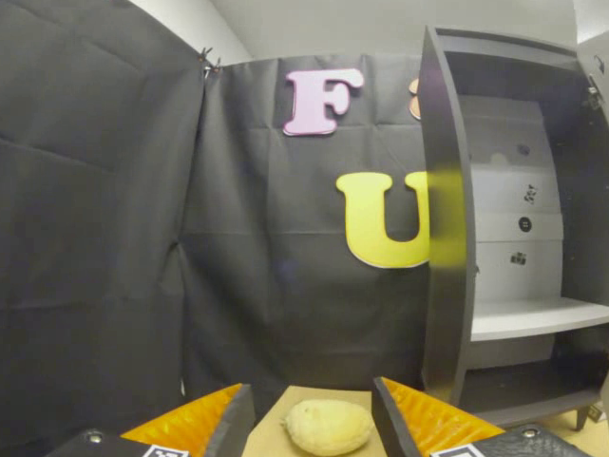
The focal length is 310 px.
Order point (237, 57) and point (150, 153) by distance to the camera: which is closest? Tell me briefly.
Closer: point (150, 153)
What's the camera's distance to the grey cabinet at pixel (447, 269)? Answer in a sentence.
The depth is 51.7 cm.
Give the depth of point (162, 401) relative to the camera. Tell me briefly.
Around 75.0 cm.
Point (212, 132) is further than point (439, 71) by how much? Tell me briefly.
58.1 cm more distance.
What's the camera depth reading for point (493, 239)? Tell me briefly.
66.5 cm, roughly.
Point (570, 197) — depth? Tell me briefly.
55.5 cm from the camera.
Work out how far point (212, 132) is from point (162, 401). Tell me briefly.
~107.9 cm
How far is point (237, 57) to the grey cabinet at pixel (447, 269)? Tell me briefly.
Looks like 263.8 cm.
